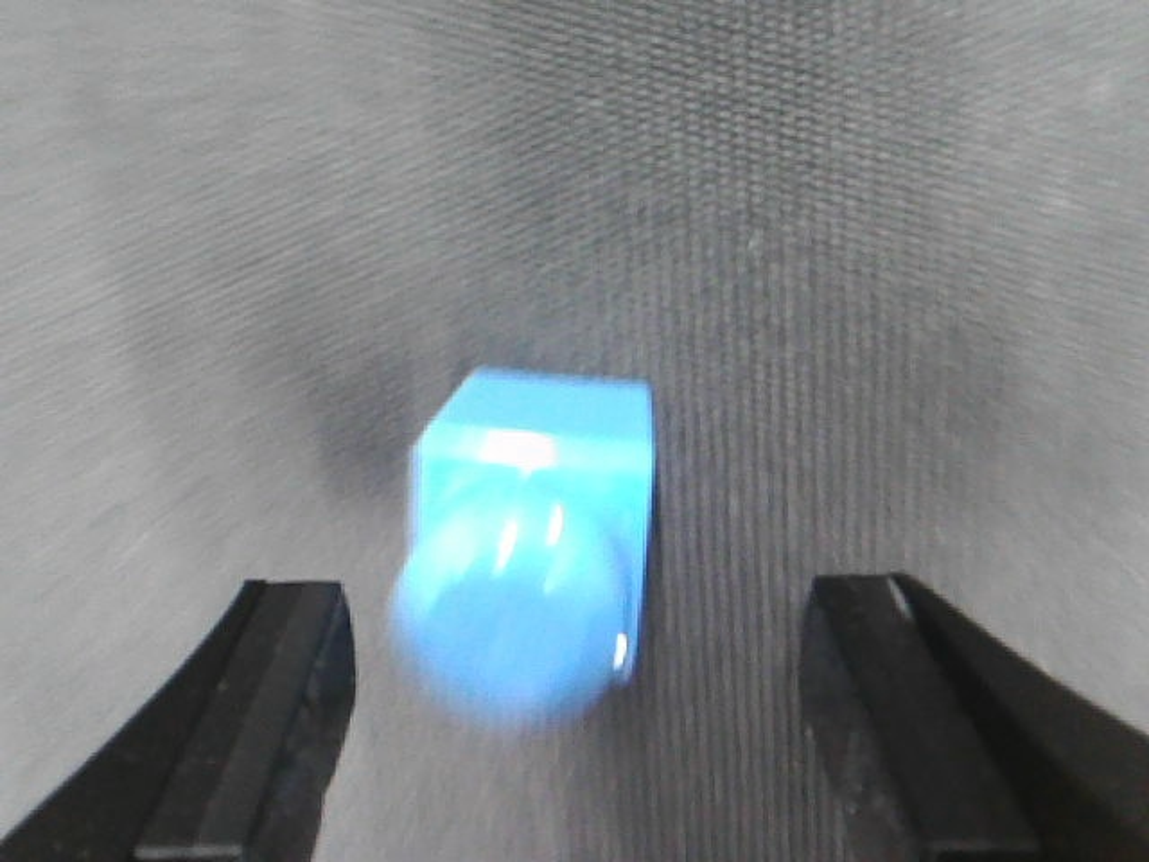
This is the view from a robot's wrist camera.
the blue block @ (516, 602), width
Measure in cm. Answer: approximately 3 cm
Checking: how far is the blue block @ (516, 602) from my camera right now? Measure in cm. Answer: approximately 10 cm
